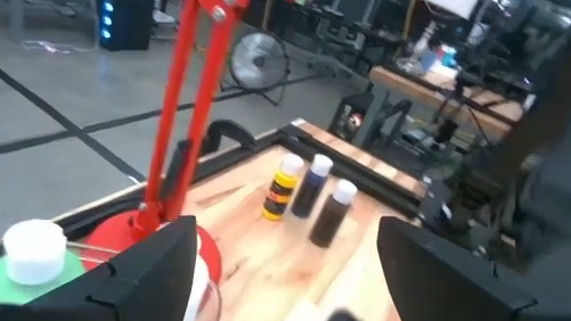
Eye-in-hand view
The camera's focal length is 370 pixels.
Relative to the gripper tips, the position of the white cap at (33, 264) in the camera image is lower.
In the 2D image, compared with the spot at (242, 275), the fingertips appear higher.
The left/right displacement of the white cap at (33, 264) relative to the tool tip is 5 inches left.
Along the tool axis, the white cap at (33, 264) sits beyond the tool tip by 2 inches.
